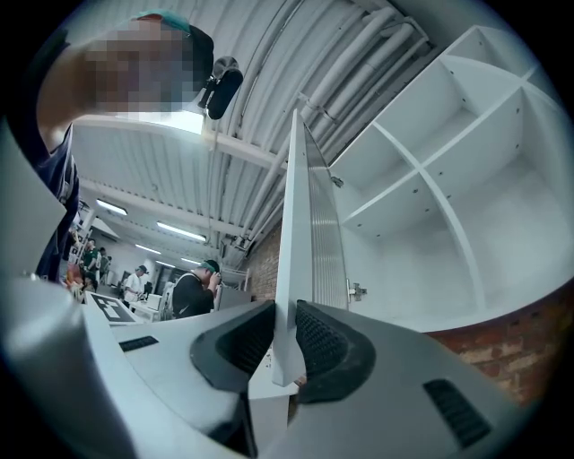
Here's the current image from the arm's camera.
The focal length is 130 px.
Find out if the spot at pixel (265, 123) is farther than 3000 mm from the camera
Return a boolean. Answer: False
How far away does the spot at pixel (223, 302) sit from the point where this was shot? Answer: 1793 mm
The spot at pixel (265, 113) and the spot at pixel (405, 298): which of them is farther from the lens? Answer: The spot at pixel (265, 113)
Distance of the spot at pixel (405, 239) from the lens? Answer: 400 mm
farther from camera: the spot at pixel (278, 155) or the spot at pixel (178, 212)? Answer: The spot at pixel (178, 212)
